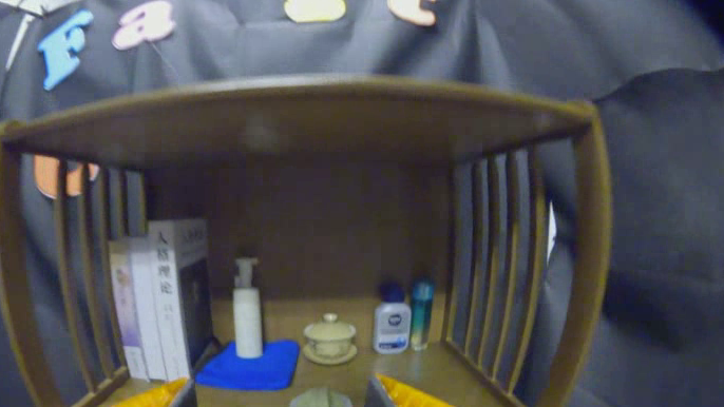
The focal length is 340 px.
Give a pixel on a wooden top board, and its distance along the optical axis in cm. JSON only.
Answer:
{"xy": [290, 113], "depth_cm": 29.9}

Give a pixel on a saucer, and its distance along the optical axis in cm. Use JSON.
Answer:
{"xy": [330, 361], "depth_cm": 47.3}

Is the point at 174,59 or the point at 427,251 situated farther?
the point at 174,59

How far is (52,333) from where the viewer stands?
0.714 metres

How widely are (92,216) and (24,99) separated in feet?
3.417

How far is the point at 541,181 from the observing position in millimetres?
376

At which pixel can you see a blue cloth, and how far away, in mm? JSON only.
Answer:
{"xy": [250, 369], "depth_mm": 424}

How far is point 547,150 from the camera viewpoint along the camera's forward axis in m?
0.881

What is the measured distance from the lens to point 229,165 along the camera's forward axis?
1.708 feet

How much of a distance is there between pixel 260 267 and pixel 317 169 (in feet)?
0.703

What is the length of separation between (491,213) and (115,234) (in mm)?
551

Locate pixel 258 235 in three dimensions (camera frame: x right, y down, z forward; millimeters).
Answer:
(-173, 60, 548)

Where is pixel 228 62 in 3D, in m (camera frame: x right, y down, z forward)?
(-0.390, -0.535, 0.941)

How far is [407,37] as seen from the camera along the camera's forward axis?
1048 mm

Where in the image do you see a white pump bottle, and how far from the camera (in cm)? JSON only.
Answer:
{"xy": [247, 313], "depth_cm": 48.3}

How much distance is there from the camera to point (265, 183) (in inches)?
21.91

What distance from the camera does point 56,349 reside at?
0.709m

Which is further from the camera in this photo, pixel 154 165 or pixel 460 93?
pixel 154 165

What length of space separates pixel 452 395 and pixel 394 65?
104.9cm

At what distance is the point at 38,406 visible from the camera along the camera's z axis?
157 millimetres

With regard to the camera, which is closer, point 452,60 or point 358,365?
point 358,365
